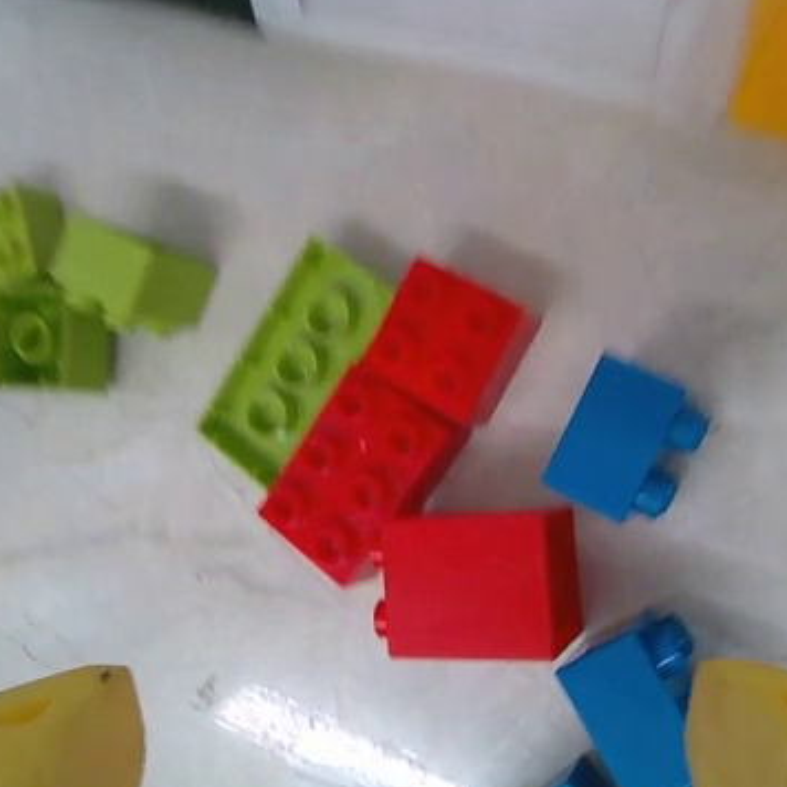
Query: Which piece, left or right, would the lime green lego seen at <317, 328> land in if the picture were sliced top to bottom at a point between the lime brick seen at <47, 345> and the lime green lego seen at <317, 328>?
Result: right
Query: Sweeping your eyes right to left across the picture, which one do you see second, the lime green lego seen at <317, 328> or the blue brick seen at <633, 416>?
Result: the lime green lego
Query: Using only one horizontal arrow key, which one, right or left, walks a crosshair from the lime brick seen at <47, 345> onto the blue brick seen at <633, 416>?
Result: right
